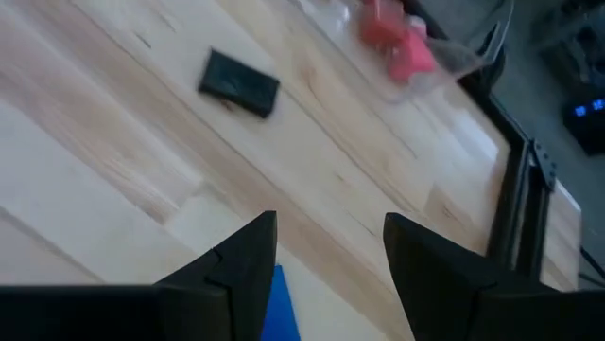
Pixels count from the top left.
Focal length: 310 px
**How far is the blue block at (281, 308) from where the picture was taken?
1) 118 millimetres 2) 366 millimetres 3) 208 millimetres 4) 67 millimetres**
3

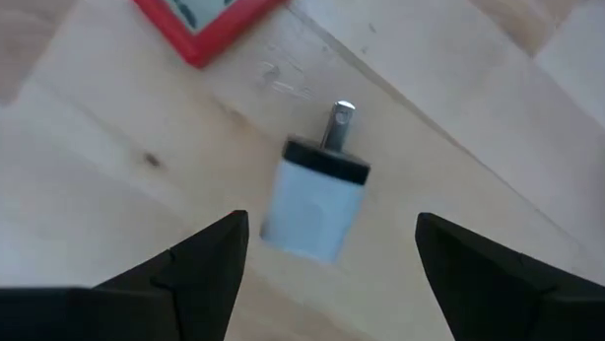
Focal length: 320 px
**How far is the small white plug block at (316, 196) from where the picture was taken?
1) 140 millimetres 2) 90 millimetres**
2

